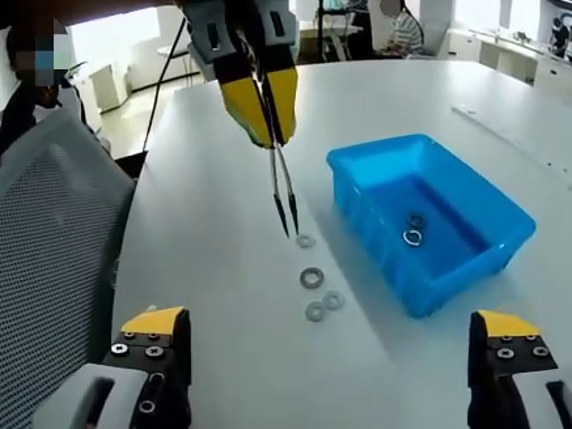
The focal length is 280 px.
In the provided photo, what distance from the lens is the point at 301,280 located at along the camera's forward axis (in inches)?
8.43

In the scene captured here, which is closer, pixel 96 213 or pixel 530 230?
pixel 530 230

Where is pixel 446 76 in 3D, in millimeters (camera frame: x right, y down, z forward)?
(459, -403, 631)

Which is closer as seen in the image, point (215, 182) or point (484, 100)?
point (215, 182)

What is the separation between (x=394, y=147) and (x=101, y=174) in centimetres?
35.8

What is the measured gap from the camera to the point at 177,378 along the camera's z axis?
10.0 cm

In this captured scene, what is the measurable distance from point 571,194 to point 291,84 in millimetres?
398

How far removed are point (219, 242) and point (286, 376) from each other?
5.42 inches

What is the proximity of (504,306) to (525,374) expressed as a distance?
126 millimetres

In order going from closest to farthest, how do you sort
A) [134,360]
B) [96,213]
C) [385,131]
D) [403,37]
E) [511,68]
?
[134,360]
[96,213]
[385,131]
[403,37]
[511,68]

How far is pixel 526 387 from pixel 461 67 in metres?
1.058

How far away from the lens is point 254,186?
31.4 centimetres

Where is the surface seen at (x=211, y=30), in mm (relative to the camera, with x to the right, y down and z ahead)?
(-57, -123, 155)

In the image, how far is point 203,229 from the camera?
0.889 ft

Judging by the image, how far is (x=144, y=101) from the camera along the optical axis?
325.6cm

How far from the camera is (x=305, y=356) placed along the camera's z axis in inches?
6.61

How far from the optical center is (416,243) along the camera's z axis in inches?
8.63

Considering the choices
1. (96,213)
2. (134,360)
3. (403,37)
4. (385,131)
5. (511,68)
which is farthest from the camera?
(511,68)

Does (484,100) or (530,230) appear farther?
(484,100)

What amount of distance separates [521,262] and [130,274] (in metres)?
0.368

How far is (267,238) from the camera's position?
0.827 ft

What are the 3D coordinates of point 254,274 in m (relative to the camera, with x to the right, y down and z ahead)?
(-0.027, 0.049, 0.225)

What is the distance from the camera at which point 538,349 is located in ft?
0.239
